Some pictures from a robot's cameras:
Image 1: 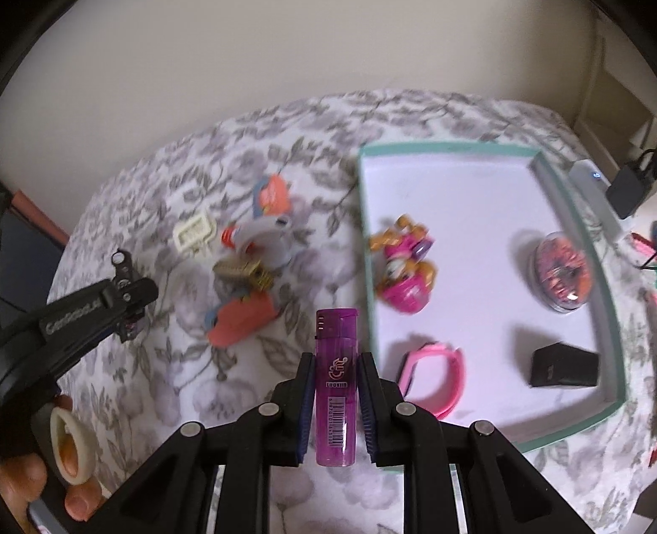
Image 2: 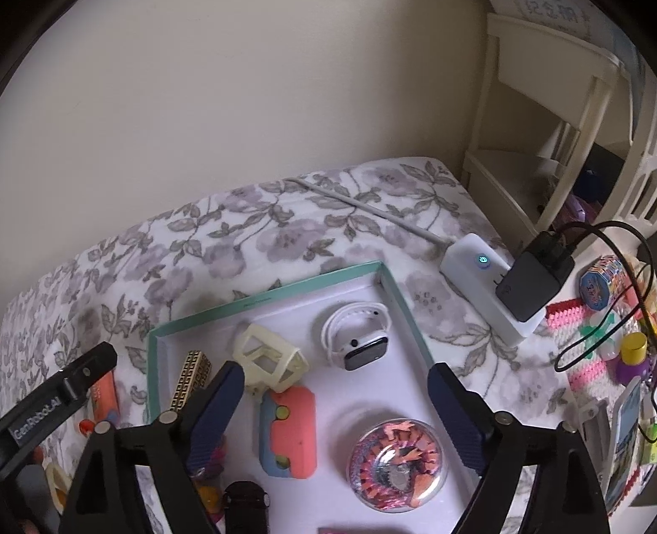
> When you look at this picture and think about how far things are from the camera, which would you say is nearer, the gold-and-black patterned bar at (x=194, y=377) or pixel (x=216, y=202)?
The gold-and-black patterned bar at (x=194, y=377)
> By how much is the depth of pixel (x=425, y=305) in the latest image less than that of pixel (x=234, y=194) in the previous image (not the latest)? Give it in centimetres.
9.0 cm
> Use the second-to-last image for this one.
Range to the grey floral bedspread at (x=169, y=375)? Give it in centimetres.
Around 21.6 cm
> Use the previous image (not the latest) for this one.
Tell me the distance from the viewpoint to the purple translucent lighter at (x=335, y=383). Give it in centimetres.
Around 10.7 cm
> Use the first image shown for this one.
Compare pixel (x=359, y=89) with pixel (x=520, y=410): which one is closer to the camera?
Pixel (x=520, y=410)
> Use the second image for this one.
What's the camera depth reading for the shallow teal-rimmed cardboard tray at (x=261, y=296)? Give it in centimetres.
Around 21.3 cm
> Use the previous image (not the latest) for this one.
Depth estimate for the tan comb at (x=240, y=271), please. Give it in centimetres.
Around 19.9 cm
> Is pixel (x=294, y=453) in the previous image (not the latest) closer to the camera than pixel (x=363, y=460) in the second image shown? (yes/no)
Yes
